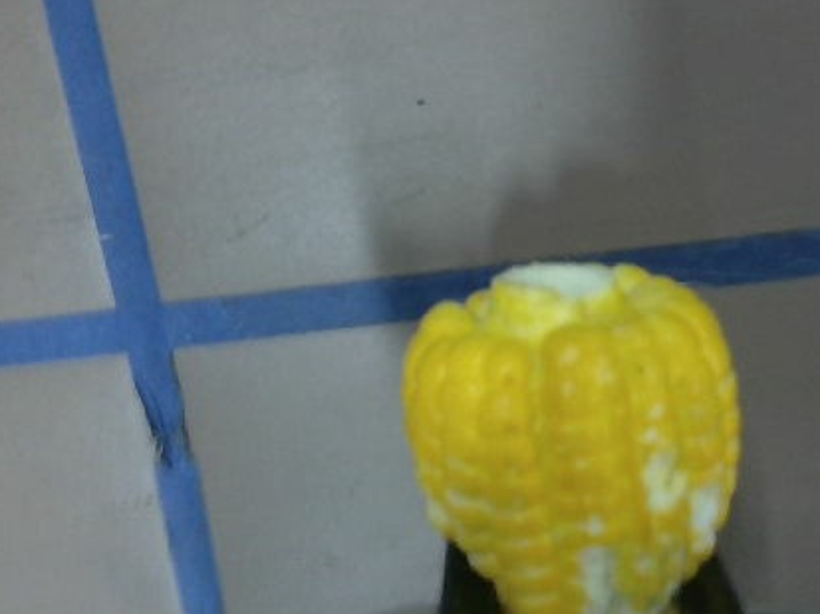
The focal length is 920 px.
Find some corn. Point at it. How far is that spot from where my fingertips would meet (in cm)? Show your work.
Where the fingertips would meet: at (573, 568), depth ≈ 16.0 cm
Corn: at (572, 408), depth ≈ 12.9 cm
Forward = object depth − fingertip depth = 12.9 − 16.0 = -3.1 cm
Right of the fingertips ≈ -0.2 cm
Down from the fingertips ≈ -3.4 cm
Total distance = √(forward² + right² + down²) = √((-3.1)² + (-0.2)² + (-3.4)²) = 4.6 cm
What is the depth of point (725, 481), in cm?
14.0
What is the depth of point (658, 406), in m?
0.132
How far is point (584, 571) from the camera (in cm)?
13.2
